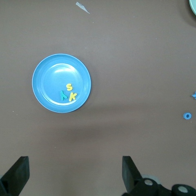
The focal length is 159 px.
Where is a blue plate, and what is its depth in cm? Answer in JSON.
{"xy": [50, 81], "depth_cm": 54.4}
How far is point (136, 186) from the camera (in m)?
0.103
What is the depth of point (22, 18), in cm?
52.0
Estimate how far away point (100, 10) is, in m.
0.513
